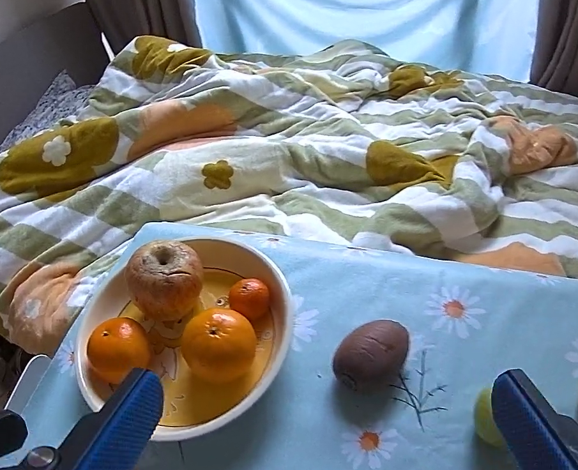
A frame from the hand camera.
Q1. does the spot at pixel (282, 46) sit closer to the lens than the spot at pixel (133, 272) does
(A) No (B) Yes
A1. (A)

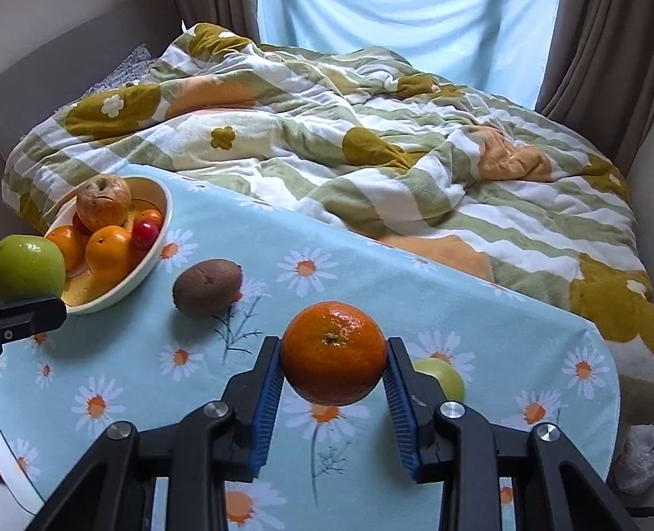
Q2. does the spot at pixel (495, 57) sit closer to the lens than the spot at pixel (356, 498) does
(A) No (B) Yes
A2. (A)

